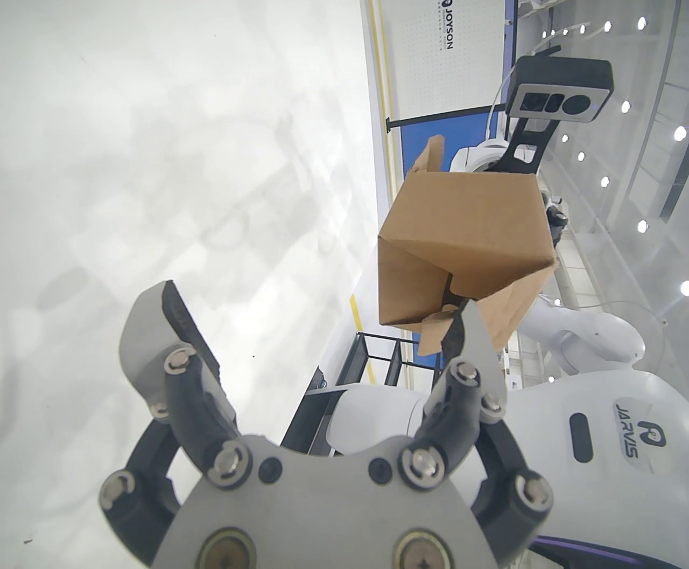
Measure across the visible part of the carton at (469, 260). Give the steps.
Physical size: about 8.6 cm
Opposite edges: (385, 221), (538, 293)
Size in pixels = sqrt((538 - 385)^2 + (293 - 221)^2) = 169 px
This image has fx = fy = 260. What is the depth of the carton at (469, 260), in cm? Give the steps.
Distance from the camera = focal length * physical size / size in pixels = 260 * 8.6 / 169 = 13.2 cm
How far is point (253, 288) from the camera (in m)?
0.297
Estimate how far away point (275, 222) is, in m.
0.321
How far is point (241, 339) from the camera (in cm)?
28.5
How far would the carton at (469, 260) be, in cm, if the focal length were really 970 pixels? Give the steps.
Distance from the camera = focal length * physical size / size in pixels = 970 * 8.6 / 169 = 49.4 cm
